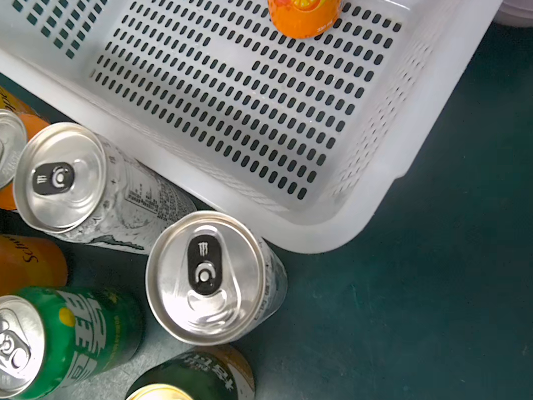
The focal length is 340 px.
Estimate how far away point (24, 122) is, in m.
0.225
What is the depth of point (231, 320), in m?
0.143
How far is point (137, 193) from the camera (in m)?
0.188
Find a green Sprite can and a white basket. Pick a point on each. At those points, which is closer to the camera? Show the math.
Green Sprite can: at (46, 336), depth ≈ 19.2 cm
White basket: at (132, 32), depth ≈ 34.8 cm
Compare the depths: 19.2 < 34.8
Closer to the camera: green Sprite can
